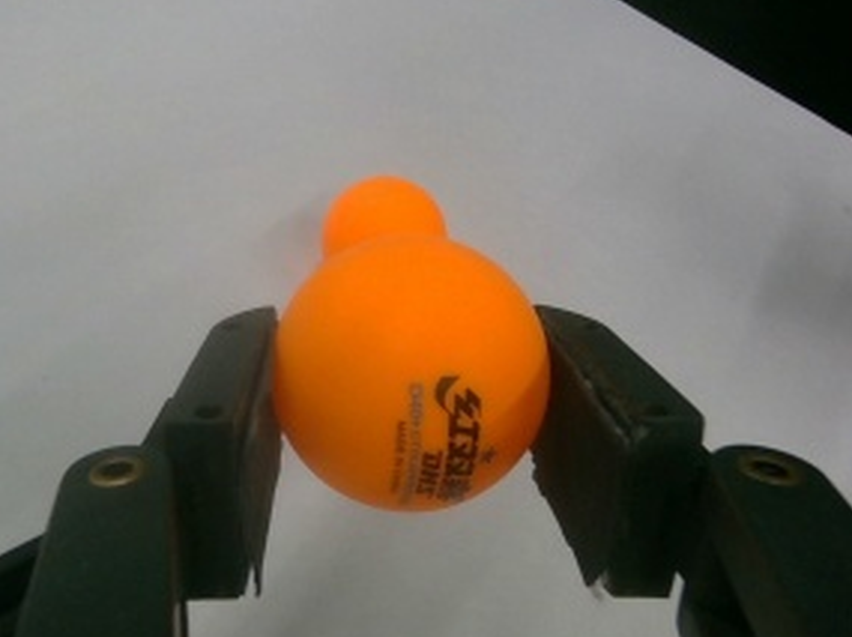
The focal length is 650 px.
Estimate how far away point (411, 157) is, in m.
0.271
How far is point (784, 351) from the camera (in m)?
0.263
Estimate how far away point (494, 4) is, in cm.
37.4
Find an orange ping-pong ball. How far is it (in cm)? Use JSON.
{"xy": [414, 375], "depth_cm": 6.8}
